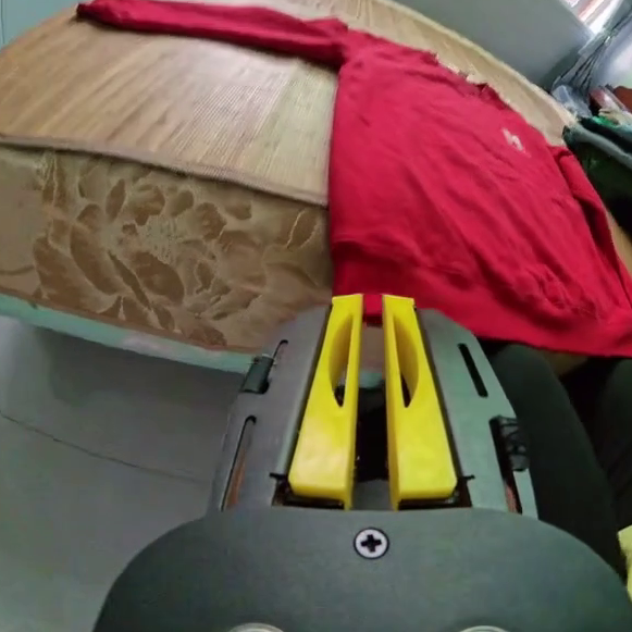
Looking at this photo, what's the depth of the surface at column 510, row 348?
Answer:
10.5 in
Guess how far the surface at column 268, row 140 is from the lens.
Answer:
10.6 in
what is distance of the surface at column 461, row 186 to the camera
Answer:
12.4 in
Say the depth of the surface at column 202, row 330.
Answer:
11.3 in
